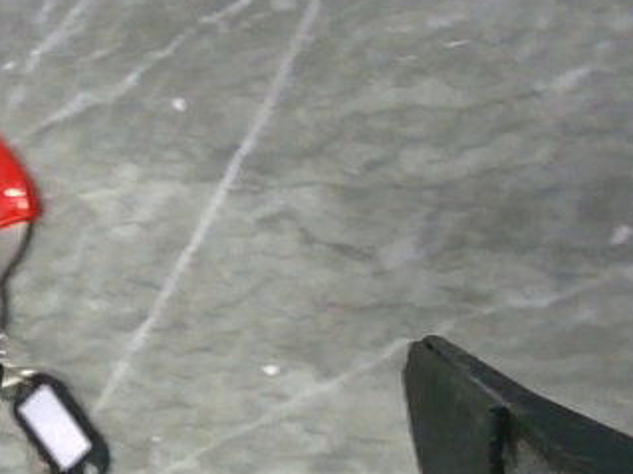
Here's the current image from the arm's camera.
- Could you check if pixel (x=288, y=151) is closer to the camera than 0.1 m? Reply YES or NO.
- NO
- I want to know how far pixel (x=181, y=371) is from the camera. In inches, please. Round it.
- approx. 11 in
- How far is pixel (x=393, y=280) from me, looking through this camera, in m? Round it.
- approx. 0.26 m
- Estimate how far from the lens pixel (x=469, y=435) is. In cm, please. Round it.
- approx. 13 cm
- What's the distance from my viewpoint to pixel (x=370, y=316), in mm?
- approx. 259 mm
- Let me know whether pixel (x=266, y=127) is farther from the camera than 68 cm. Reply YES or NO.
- NO
